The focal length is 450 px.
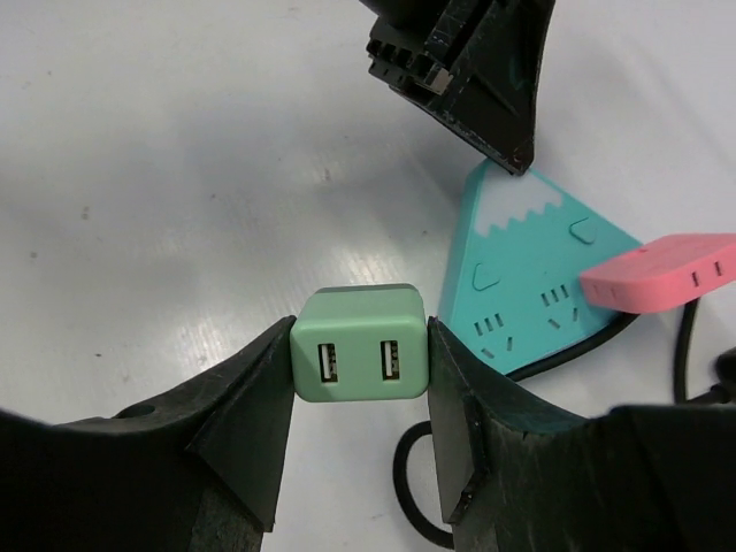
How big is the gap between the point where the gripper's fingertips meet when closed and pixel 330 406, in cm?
13.3

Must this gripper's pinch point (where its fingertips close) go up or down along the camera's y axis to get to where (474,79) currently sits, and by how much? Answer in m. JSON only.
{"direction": "up", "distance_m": 0.106}

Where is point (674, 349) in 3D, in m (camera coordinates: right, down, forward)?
(0.188, 0.047, 0.282)

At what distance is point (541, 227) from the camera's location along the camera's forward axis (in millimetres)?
255

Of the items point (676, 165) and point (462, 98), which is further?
point (676, 165)

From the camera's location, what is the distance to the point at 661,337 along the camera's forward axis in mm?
284

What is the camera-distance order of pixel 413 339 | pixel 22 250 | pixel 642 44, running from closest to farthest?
pixel 413 339 → pixel 22 250 → pixel 642 44

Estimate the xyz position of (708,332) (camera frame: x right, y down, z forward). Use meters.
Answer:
(0.212, 0.038, 0.285)

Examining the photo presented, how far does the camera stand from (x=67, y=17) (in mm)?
335

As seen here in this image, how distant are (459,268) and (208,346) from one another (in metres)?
0.156

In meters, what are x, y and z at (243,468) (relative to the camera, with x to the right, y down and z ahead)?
(-0.027, 0.039, 0.090)

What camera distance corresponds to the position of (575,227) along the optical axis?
255 millimetres

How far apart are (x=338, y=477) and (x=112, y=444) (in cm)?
23.1

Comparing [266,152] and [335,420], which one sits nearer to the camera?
[335,420]

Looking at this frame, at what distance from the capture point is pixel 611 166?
12.42 inches

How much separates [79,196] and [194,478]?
297mm

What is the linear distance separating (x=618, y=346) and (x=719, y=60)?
24.7cm

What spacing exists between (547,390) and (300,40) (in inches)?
11.80

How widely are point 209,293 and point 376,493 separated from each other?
0.155 metres

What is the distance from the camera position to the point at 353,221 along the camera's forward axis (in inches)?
11.73

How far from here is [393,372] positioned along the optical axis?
13.4cm

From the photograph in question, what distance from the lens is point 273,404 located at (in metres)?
0.112

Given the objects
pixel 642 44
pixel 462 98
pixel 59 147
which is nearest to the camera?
pixel 462 98

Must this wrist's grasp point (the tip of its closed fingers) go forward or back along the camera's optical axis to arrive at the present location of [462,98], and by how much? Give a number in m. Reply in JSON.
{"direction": "forward", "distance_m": 0.057}

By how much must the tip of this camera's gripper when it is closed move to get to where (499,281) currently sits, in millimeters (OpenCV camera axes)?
(73, -14, 100)

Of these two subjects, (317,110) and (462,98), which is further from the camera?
(317,110)

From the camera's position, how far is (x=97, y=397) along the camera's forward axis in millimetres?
263
